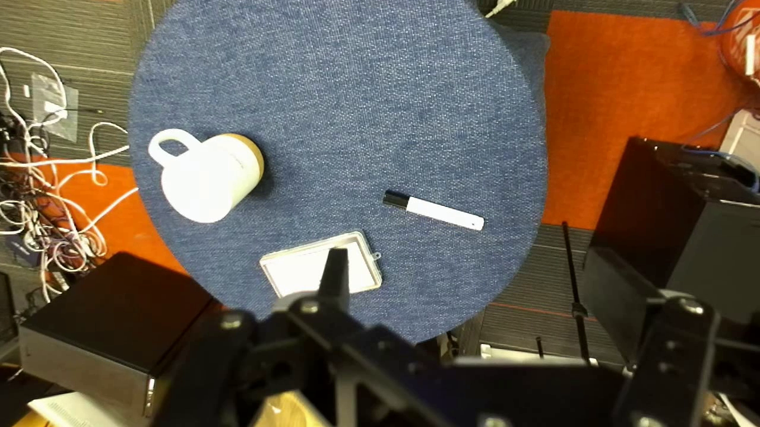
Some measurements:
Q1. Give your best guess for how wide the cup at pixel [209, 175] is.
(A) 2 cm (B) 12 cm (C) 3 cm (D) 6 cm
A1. B

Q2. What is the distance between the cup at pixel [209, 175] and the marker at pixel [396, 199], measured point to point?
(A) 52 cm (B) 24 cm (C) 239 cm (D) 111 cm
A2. B

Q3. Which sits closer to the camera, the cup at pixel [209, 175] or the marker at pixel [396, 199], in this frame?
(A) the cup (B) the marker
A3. A

